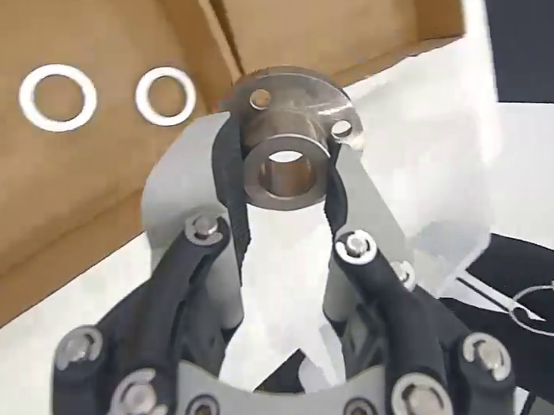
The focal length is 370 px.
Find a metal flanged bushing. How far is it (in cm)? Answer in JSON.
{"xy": [288, 111], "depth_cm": 12.2}
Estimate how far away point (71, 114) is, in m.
0.289
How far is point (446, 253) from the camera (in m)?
0.502
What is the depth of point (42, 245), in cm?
28.7
